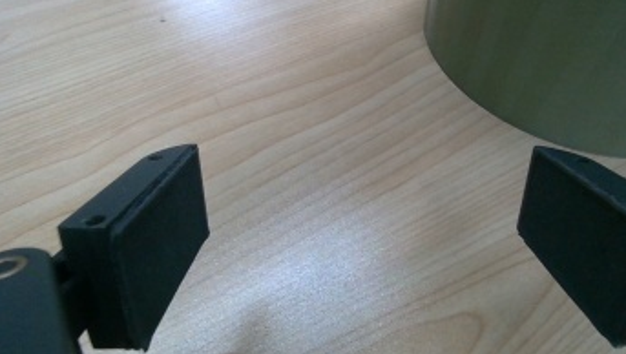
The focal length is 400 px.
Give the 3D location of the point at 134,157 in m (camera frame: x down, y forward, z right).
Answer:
(-0.008, 0.168, -0.073)

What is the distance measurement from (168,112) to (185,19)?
2.71 inches

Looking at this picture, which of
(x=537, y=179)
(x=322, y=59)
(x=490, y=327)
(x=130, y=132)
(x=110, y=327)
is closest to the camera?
(x=110, y=327)

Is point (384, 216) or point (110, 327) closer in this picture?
point (110, 327)

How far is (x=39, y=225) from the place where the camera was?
152 mm

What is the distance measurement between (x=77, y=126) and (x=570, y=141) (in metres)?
0.213

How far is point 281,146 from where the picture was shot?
0.555 ft

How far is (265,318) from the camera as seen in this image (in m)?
0.131

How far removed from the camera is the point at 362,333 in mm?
126

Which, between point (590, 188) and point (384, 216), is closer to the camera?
point (590, 188)

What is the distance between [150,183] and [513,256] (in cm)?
12.3

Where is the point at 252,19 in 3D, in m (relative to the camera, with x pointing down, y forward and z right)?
(-0.087, 0.220, -0.033)

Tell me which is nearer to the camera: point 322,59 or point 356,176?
point 356,176

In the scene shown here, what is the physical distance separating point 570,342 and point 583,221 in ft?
0.227

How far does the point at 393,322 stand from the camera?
0.420 ft

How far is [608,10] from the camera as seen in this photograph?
0.384ft

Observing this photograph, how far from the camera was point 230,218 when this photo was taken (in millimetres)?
151

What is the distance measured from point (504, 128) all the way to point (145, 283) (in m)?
0.157

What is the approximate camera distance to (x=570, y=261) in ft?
0.266

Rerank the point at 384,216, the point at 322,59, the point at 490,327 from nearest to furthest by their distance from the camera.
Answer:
the point at 490,327 → the point at 384,216 → the point at 322,59

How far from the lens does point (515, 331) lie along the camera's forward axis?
124mm

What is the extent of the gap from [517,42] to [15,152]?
0.680 ft

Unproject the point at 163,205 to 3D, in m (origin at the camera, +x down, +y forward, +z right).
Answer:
(0.006, 0.082, -0.030)
